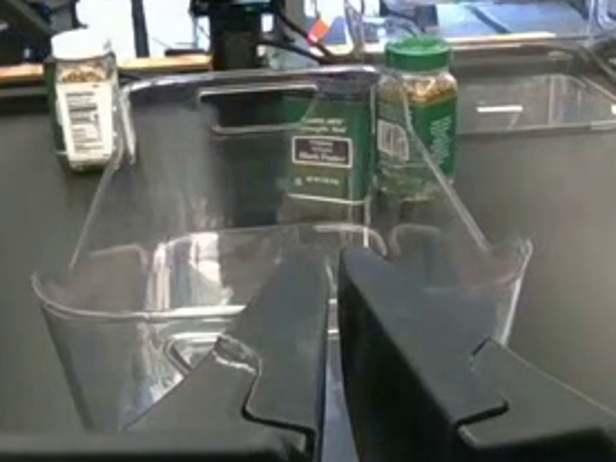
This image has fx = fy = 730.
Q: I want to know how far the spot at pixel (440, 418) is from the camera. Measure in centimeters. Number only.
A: 6.4
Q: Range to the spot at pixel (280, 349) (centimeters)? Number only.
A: 7.3
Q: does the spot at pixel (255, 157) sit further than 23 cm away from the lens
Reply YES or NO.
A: YES
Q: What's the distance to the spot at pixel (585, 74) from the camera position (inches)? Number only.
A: 21.2
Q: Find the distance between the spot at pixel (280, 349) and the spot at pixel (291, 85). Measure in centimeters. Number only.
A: 32.3
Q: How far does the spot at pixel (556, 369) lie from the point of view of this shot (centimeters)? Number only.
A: 32.9
